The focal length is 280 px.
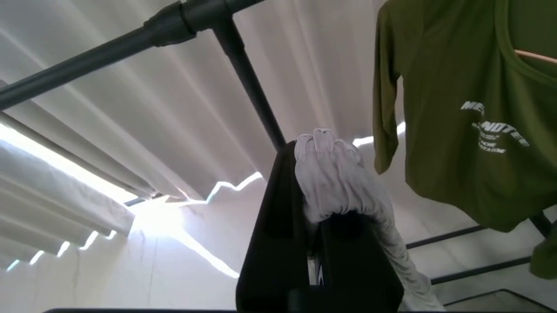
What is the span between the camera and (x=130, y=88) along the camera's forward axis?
105.8cm

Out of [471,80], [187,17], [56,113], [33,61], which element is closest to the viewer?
[187,17]

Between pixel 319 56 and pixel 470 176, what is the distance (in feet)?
2.16

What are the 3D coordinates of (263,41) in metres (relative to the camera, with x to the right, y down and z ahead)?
(-0.047, -0.420, 1.009)

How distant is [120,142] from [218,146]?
1.406 ft

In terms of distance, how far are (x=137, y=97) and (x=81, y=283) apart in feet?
3.85

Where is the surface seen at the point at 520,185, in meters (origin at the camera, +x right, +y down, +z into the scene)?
(0.452, 0.051, 0.518)

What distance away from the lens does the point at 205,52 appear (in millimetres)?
1007

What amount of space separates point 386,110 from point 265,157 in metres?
0.88

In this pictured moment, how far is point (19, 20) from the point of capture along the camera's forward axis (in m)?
0.83

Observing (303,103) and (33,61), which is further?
(303,103)

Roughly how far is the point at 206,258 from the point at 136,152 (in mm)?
617

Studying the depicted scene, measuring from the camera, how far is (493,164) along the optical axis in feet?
1.74

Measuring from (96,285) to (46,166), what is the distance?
2.285 ft

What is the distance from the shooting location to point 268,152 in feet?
4.72

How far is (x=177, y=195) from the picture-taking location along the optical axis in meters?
1.62

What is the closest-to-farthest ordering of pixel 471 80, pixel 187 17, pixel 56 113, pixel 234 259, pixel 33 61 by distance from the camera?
pixel 187 17 → pixel 471 80 → pixel 33 61 → pixel 56 113 → pixel 234 259

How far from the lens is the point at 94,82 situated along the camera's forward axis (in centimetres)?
100.1

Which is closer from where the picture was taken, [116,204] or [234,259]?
[234,259]

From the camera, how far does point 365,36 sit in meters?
1.03

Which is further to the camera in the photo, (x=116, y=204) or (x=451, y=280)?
(x=116, y=204)

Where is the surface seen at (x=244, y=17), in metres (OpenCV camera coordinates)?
(-0.107, -0.465, 0.929)

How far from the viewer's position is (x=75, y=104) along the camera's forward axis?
42.10 inches
